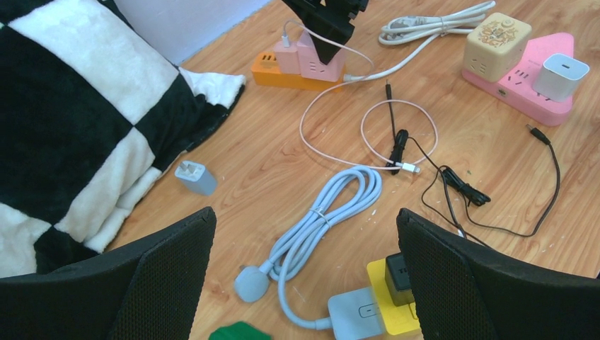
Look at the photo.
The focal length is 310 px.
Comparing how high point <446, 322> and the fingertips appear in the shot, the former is lower.
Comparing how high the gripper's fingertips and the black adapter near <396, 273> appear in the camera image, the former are higher.
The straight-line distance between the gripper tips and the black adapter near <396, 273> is 10.1 centimetres.
